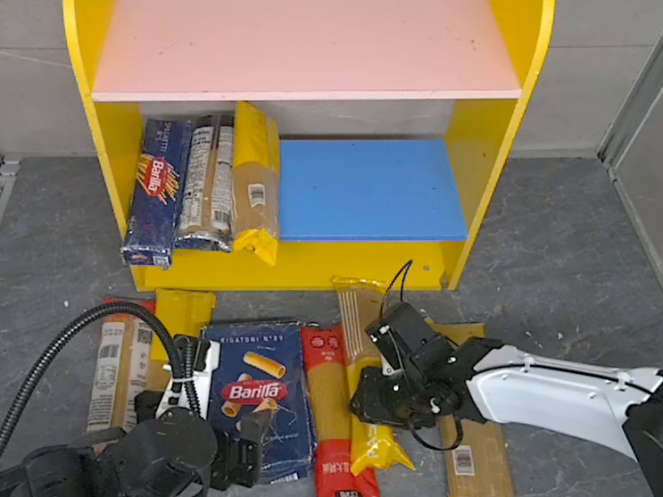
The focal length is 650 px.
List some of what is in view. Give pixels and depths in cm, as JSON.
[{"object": "blue Barilla spaghetti box", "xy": [153, 212], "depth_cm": 91.4}, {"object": "yellow shelf unit", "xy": [423, 95], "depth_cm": 73.8}]
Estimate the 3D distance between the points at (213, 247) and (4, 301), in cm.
38.4
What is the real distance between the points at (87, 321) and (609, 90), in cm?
103.6
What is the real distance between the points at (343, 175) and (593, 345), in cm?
45.8
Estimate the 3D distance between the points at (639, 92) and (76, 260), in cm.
101.2
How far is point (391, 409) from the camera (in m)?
0.802
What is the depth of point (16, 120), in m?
1.202
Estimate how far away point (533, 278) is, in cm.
106.4
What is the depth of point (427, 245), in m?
1.084
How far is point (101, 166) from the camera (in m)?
0.824
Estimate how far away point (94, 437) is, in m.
0.551
